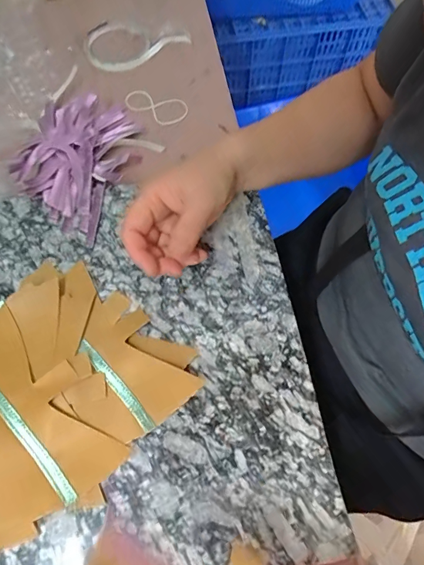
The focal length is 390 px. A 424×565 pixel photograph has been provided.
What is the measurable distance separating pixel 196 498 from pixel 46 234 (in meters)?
0.273

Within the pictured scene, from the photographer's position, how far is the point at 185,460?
0.973ft

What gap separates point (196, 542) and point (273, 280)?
0.708ft

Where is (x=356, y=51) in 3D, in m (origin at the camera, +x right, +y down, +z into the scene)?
(0.417, -0.666, 1.117)

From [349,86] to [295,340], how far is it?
0.266 meters

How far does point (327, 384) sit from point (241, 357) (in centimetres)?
11.5

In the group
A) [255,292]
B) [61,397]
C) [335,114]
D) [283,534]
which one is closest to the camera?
[283,534]

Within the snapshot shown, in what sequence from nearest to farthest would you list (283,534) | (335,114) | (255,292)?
1. (283,534)
2. (255,292)
3. (335,114)

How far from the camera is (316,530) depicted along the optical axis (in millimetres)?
277

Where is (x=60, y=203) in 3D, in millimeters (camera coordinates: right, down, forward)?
(-150, -79, 386)

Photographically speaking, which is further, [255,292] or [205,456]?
[255,292]

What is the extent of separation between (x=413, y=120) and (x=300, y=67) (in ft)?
3.272

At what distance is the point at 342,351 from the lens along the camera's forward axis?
0.375 m

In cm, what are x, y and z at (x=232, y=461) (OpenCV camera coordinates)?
(1.6, 13.7, 29.6)

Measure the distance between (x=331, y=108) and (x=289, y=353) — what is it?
0.251m

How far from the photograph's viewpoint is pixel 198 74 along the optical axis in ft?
1.603

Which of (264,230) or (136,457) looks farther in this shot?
(264,230)

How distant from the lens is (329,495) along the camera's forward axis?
0.940 feet

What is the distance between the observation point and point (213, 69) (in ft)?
1.602

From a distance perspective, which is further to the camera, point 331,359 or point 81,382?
point 331,359

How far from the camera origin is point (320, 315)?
1.279 ft

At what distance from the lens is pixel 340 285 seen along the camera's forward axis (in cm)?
36.9

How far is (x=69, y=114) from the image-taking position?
0.440 meters
